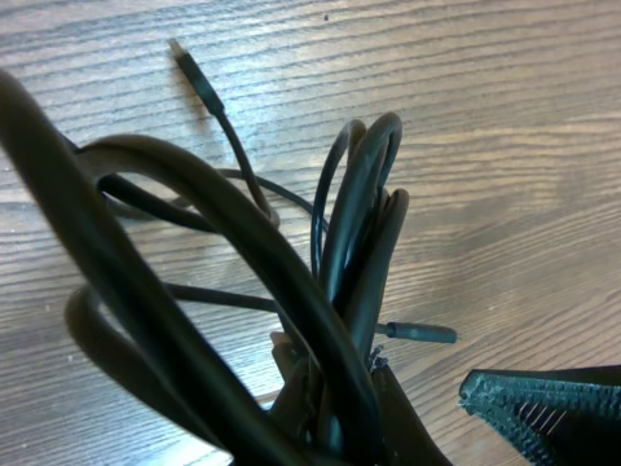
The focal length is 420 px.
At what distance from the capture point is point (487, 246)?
12.51 inches

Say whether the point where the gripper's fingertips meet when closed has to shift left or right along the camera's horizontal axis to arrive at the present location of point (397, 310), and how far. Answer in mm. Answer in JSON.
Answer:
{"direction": "right", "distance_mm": 55}

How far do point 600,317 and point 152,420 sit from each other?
0.381m

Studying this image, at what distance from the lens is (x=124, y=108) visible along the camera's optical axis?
0.237 meters

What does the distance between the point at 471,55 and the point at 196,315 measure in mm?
260

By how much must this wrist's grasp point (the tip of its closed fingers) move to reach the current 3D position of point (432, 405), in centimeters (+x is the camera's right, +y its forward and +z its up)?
(8.7, 22.5, -10.1)

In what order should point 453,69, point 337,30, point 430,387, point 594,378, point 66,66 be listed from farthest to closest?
point 430,387
point 453,69
point 337,30
point 66,66
point 594,378

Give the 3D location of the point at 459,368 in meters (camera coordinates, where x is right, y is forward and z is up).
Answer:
(0.119, 0.323, -0.108)

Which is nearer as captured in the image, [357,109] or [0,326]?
[0,326]

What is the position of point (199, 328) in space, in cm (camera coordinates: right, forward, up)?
(-6.6, 26.2, -5.8)

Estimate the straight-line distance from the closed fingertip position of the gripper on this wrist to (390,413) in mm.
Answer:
28

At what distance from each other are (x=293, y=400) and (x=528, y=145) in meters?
0.318

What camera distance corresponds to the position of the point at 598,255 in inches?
14.01

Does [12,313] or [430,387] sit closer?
[12,313]

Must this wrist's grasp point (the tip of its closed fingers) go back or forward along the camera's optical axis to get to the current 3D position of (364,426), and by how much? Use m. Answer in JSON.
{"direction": "back", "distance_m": 0.031}

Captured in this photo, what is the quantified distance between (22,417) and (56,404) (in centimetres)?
1.6

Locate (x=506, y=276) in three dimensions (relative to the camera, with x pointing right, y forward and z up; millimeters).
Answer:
(159, 327, -35)

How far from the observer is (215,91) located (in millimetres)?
248

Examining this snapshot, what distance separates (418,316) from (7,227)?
256mm

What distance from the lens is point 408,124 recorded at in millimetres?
286

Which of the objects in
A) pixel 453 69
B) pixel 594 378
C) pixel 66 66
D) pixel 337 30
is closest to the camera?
pixel 594 378

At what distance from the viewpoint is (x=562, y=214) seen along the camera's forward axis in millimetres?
337

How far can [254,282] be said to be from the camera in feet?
0.879

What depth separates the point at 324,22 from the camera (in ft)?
0.859

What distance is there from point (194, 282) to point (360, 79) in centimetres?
16.5

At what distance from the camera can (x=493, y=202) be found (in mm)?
315

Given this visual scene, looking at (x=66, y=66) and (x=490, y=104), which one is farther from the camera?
(x=490, y=104)
